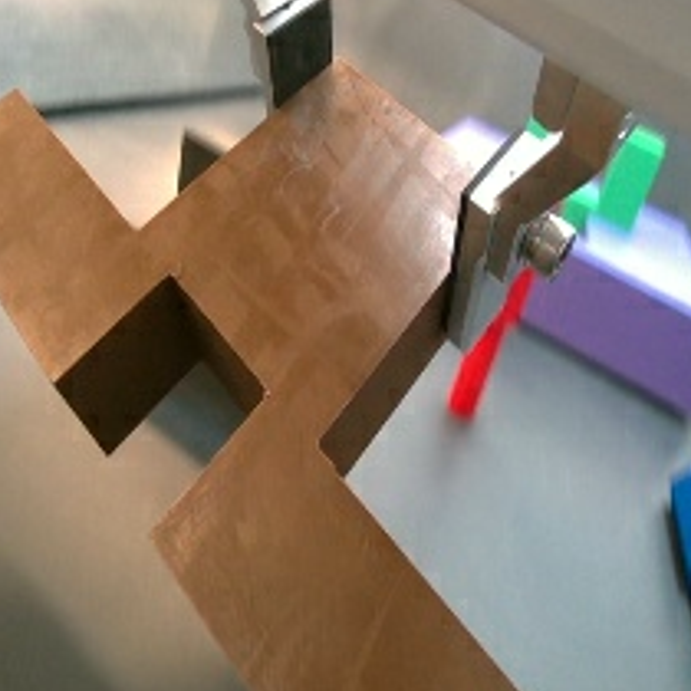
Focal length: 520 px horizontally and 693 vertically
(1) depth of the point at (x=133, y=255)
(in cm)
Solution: 12.0
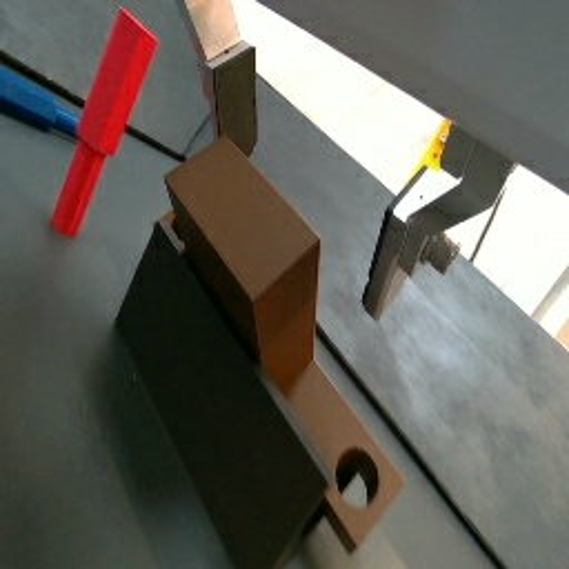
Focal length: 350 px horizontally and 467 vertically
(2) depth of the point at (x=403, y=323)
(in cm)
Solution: 37.9
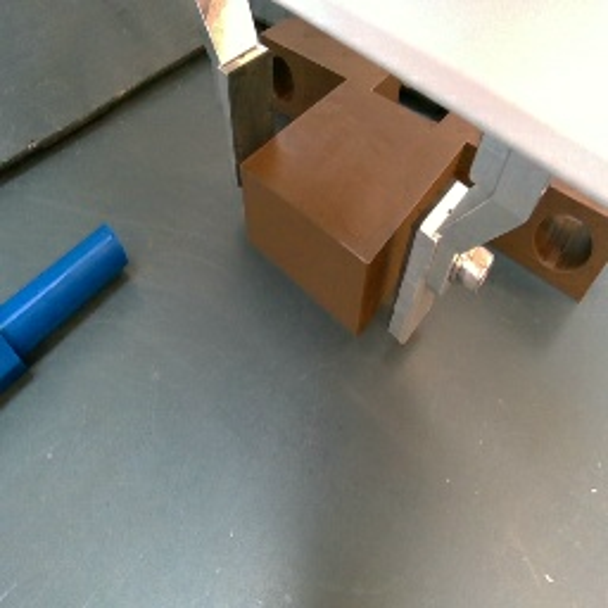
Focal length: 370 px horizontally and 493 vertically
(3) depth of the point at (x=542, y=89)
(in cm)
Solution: 5.9
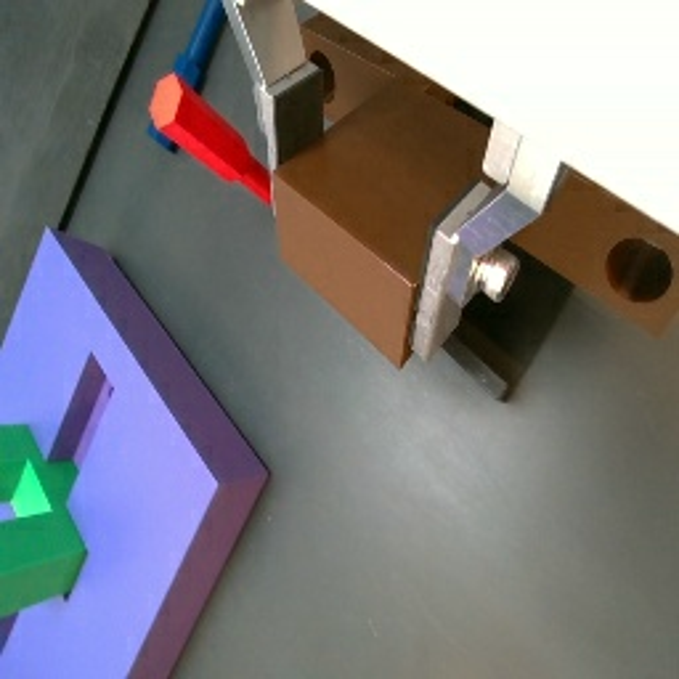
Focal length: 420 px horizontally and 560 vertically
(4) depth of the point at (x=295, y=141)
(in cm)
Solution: 15.5
